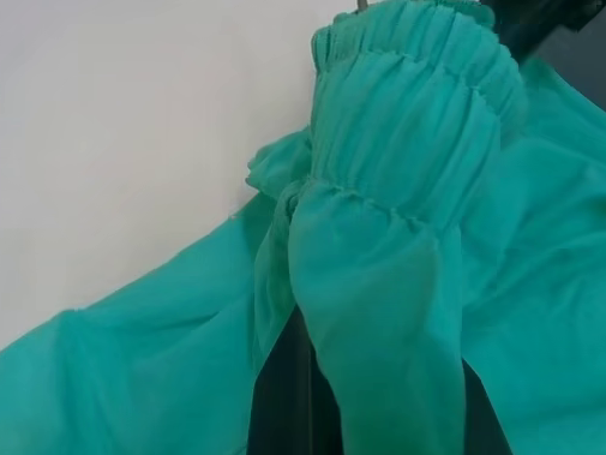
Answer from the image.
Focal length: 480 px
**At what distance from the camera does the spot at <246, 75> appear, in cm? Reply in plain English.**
Looking through the camera, the spot at <246, 75> is about 30.0 cm away.

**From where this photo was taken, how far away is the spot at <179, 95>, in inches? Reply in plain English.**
Seen from the camera, the spot at <179, 95> lies at a depth of 11.4 in.

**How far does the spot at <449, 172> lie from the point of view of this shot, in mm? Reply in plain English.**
The camera sees the spot at <449, 172> at a depth of 68 mm.

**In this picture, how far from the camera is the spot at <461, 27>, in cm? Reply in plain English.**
Looking through the camera, the spot at <461, 27> is about 7.0 cm away.

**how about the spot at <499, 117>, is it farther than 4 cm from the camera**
yes

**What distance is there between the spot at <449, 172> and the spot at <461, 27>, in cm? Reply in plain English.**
The straight-line distance between the spot at <449, 172> and the spot at <461, 27> is 2.2 cm.

